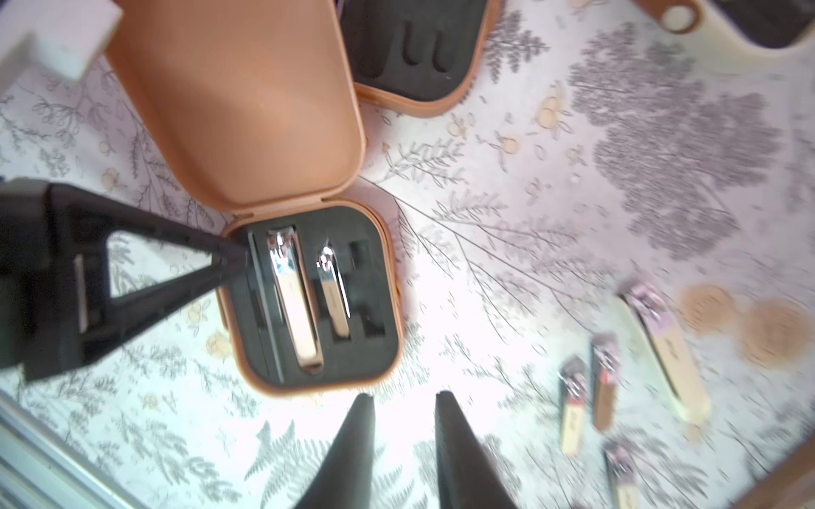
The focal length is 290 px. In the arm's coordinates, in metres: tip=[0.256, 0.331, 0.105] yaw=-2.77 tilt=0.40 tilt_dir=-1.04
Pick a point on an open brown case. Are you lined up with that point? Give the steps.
Open brown case: at (375, 357)
Where the gripper would land: (413, 324)
Error right in the image: about -0.024 m
Error up in the image: about -0.017 m
Image right, in the arm's axes = (cos(yaw), sin(yaw)) = (cos(-2.77), sin(-2.77)) = (-0.932, -0.363)
Image up, in the arm's axes = (-sin(yaw), cos(yaw)) = (0.363, -0.932)
Move = error right * image right + error up * image up = -0.024 * (-0.932, -0.363) + (-0.017) * (0.363, -0.932) = (0.016, 0.025) m
Target = tip + move = (0.256, 0.331) + (0.016, 0.025) = (0.272, 0.356) m
Distance to move = sqrt(0.016^2 + 0.025^2) = 0.030 m
Lined up (within 0.02 m)? 0.030 >= 0.02, so no
